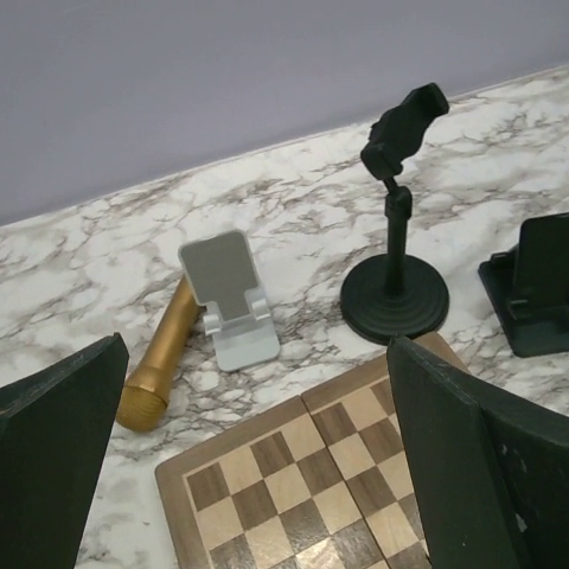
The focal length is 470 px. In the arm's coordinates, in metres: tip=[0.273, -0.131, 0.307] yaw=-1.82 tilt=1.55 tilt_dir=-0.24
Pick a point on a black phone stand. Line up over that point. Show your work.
Black phone stand: at (395, 295)
Where the gripper would land: (320, 529)
Offset right in the picture ≈ 0.089 m
Offset up in the picture ≈ 0.218 m
Picture right, in the arm's axes = (cos(yaw), sin(yaw)) = (cos(-1.82), sin(-1.82)) = (-0.247, -0.969)
Picture up, in the arm's axes = (-sin(yaw), cos(yaw)) = (0.969, -0.247)
Move = offset right * picture right + offset up * picture up = 0.089 * (-0.247, -0.969) + 0.218 * (0.969, -0.247) = (0.189, -0.140) m
New position = tip + move = (0.273, -0.131) + (0.189, -0.140) = (0.462, -0.271) m
Length of the move = sqrt(0.189^2 + (-0.140)^2) = 0.235 m
Lined up to begin with (within 0.02 m)? 0.235 >= 0.02, so no
